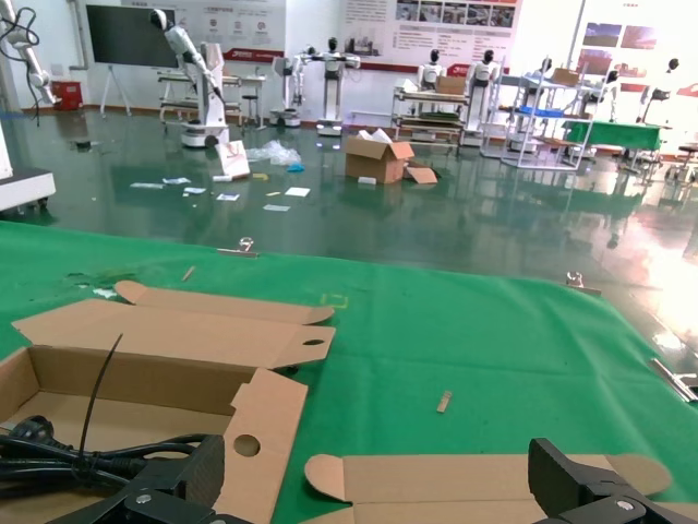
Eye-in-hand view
**In three-dimensional space, how far apart are the point at (x=443, y=155) and the point at (x=160, y=427)?
[A] 1.8 m [B] 5.1 m [C] 1.0 m [D] 3.0 m**
[B]

**What depth does the camera see the point at (x=160, y=427) at?
[A] 1.1 m [B] 0.8 m [C] 0.6 m [D] 0.4 m**
[D]

**Given the point at (x=39, y=128) and the point at (x=347, y=188), return the one farther from the camera.
[A] the point at (x=39, y=128) [B] the point at (x=347, y=188)**
[A]

**From the camera, how far is the point at (x=443, y=155)?
[A] 9.4 m [B] 17.1 m [C] 31.2 m [D] 5.1 m**
[D]

